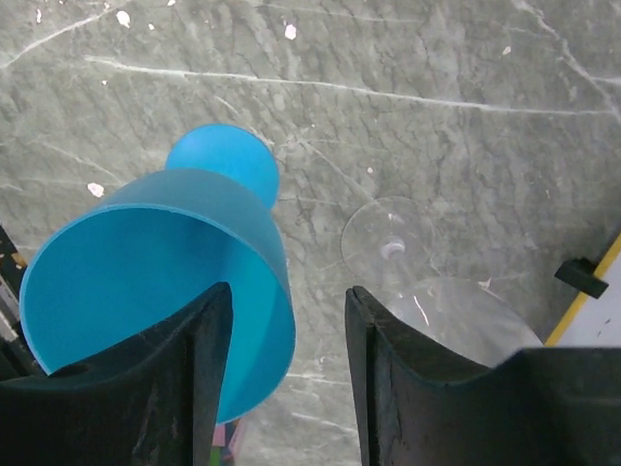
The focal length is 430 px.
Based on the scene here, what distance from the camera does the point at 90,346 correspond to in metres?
0.149

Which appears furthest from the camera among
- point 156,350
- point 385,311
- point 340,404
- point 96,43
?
point 340,404

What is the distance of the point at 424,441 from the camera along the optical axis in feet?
0.203

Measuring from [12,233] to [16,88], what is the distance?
99 mm

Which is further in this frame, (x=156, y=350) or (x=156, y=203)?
(x=156, y=203)

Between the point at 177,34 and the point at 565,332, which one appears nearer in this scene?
the point at 177,34

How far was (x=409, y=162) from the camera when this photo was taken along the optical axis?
0.928 ft

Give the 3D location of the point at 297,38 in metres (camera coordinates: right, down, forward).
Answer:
(-0.008, -0.113, 0.248)

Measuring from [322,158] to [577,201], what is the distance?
0.184m

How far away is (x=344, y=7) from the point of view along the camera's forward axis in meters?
0.243

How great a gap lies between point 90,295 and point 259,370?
0.220 feet

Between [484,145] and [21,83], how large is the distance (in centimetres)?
29.0

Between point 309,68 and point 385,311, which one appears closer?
point 385,311

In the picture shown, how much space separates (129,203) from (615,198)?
325mm

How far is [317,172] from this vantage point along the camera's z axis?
0.925 ft

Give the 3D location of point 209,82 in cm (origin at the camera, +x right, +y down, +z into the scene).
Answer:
(-6.0, -9.0, 25.5)

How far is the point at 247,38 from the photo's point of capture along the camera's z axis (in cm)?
24.7

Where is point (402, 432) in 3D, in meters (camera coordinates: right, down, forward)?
(0.016, 0.034, 0.072)

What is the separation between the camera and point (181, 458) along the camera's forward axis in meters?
0.081

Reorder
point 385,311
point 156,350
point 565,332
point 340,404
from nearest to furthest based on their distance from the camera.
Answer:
1. point 156,350
2. point 385,311
3. point 565,332
4. point 340,404

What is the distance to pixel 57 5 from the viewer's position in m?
0.234

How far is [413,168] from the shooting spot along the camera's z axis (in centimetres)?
28.5

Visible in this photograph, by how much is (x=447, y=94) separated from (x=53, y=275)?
0.772 ft
